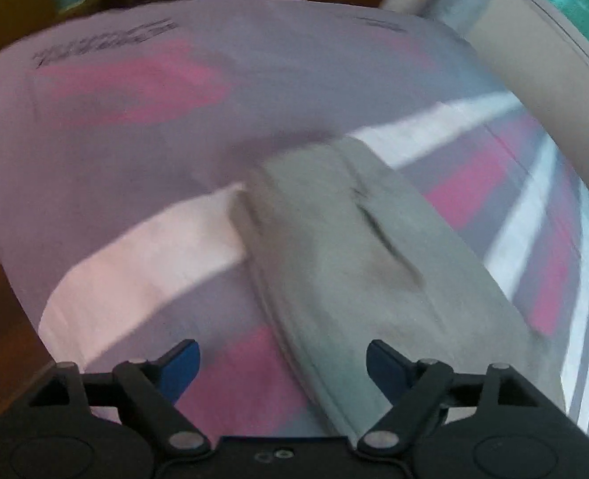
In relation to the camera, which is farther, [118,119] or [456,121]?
[456,121]

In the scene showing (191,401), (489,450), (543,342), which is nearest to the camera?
(489,450)

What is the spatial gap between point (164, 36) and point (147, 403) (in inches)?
15.26

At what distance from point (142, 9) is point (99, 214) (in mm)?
330

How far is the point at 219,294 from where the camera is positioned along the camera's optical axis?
20.3cm

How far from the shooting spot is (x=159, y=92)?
0.267m

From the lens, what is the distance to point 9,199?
173 millimetres

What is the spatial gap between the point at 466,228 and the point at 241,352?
0.289 m

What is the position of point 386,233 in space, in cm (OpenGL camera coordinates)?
(7.5, 0.6, -26.4)

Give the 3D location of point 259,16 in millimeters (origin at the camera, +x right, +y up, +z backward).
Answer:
(-48, 332, -407)

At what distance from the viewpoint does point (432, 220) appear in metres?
0.301

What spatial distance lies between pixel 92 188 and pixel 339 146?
0.213 metres

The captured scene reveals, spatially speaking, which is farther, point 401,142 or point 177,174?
point 401,142

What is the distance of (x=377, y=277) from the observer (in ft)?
0.796

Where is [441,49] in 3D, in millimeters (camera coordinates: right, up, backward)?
(379, 501, -693)

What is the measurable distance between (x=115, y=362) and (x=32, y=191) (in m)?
0.140

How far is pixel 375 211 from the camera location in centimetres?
27.0

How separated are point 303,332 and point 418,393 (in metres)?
0.131

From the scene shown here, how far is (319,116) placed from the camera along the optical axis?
33.1 cm

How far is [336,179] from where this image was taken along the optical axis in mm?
272

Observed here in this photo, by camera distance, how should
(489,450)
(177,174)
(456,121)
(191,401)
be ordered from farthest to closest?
(456,121) → (177,174) → (191,401) → (489,450)

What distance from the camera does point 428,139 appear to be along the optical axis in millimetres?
403

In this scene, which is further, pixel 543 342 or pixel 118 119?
pixel 543 342
